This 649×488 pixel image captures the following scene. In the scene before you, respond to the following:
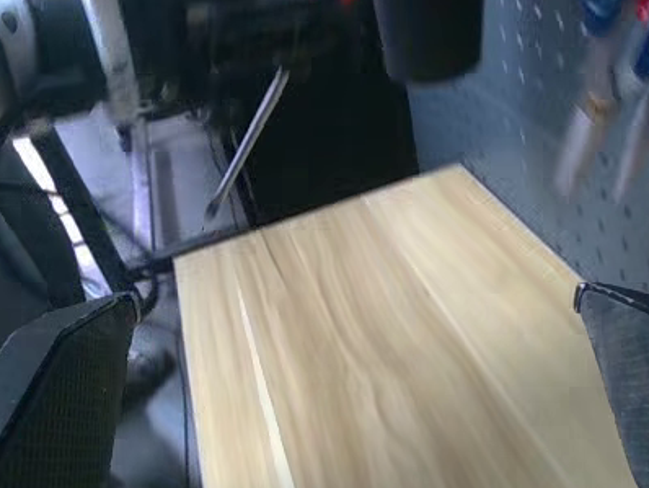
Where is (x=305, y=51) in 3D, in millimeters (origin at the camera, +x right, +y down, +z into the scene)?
(-9, -90, 301)

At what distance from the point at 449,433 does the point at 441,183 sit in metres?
0.26

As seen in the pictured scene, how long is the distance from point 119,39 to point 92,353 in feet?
0.66

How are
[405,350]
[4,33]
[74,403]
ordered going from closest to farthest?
[74,403] → [4,33] → [405,350]

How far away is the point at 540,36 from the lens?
40.4 centimetres

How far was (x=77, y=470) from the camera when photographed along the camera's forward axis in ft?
0.25

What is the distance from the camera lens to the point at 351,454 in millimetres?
367

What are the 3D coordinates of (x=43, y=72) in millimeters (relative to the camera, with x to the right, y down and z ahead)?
(-115, -70, 259)

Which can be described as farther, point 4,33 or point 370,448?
point 370,448

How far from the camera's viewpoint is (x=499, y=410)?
0.37m

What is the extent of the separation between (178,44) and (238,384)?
9.77 inches

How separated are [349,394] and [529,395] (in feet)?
0.35

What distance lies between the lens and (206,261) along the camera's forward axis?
572 millimetres

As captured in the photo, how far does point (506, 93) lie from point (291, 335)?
244 mm

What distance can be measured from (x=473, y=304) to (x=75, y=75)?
0.30 m

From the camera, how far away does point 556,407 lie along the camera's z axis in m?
0.36

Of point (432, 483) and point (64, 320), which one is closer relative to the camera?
point (64, 320)

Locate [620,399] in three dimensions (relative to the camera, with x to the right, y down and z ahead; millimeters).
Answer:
(43, 23, 94)

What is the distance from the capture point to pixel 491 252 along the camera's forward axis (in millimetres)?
487

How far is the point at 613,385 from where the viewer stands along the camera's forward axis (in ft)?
0.32

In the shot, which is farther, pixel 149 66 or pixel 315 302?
pixel 315 302

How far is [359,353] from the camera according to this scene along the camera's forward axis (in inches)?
17.15

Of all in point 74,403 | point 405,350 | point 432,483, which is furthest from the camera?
point 405,350
